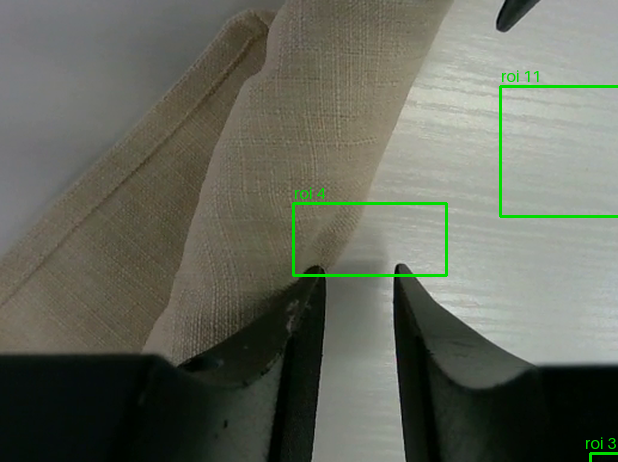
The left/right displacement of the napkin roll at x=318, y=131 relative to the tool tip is 0.4 in left.
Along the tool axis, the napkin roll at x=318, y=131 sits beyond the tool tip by 0.5 in.
